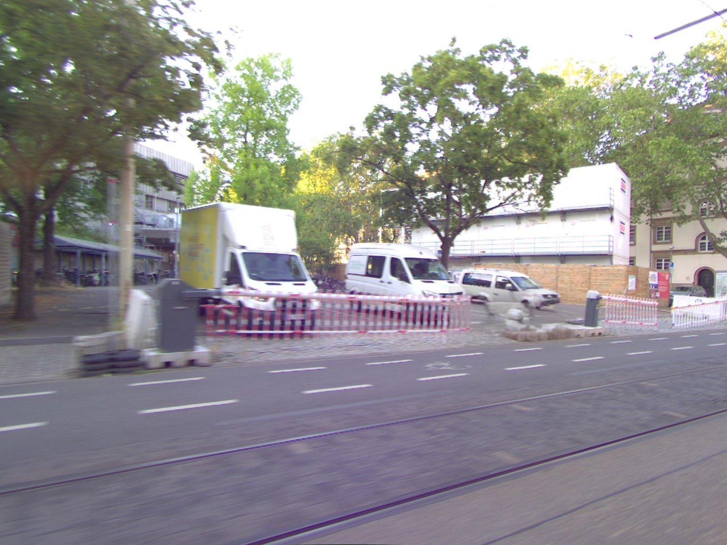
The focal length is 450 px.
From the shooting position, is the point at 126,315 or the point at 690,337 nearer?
the point at 126,315

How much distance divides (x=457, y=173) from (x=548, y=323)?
607 cm

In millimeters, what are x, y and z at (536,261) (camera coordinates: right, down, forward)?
(11703, -719, 30754)

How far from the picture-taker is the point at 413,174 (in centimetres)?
1758

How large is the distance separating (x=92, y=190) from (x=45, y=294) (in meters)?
4.50

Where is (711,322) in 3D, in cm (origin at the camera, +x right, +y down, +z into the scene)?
(1239, 172, 1636)

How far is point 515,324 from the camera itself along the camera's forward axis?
545 inches

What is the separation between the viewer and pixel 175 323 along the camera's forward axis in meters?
7.43

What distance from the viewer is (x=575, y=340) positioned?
1079cm

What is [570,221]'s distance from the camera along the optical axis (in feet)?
100

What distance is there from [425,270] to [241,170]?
14.8m

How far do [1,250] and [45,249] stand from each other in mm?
7133

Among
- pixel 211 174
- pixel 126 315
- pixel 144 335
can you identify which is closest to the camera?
pixel 144 335

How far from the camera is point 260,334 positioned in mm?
9898

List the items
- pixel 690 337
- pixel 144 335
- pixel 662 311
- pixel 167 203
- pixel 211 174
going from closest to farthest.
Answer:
pixel 144 335 → pixel 690 337 → pixel 662 311 → pixel 211 174 → pixel 167 203

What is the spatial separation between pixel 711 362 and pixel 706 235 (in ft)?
155

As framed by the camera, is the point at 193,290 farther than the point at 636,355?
No

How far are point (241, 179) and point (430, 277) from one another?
1471 cm

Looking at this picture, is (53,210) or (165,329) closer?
(165,329)

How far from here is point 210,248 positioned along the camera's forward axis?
12.3 m

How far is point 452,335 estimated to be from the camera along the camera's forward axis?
11.1 m

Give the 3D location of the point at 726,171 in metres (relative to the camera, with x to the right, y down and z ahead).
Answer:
(32.95, -8.83, 41.84)

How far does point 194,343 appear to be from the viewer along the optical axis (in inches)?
300
